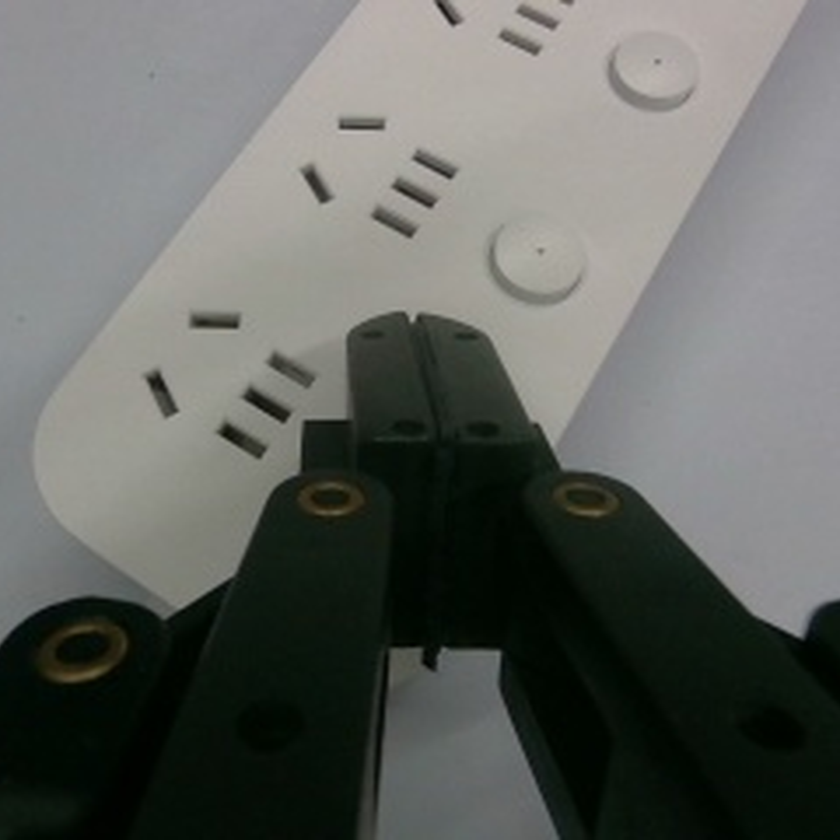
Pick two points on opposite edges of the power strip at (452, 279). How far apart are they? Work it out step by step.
Physical size ≈ 6.7 cm
Opposite edges: (260, 128), (587, 385)
Size in the image = √((587 - 260)² + (385 - 128)²) = 416 px
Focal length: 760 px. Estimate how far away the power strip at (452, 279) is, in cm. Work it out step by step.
Depth = focal length · physical size / size in the image = 760 · 6.7 / 416 = 12.2 cm
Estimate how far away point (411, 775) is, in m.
0.12
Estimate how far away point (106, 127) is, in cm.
16.3
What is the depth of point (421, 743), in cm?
12.5
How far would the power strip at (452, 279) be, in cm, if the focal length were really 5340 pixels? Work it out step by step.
Depth = focal length · physical size / size in the image = 5340 · 6.7 / 416 = 86.0 cm
